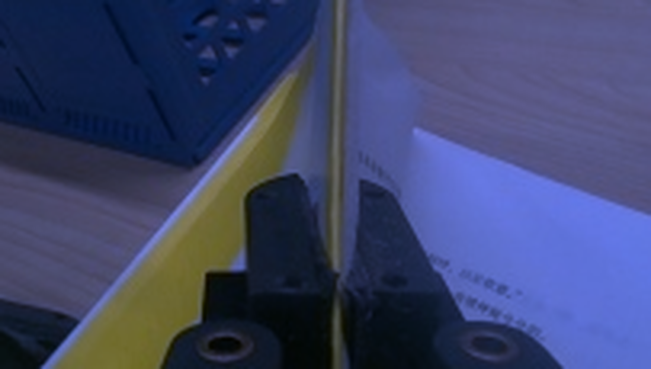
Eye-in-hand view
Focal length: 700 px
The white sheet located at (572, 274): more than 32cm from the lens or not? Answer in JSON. {"result": false}
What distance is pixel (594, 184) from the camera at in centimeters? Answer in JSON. {"result_cm": 22.0}
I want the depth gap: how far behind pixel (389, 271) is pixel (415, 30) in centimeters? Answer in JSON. {"result_cm": 22.4}
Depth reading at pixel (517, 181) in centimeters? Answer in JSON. {"result_cm": 20.0}
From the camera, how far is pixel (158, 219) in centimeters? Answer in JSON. {"result_cm": 25.6}
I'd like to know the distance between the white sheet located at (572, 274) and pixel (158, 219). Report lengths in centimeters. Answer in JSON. {"result_cm": 14.5}
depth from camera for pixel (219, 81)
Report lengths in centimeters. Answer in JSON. {"result_cm": 27.4}
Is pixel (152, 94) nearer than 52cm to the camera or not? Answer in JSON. {"result": true}
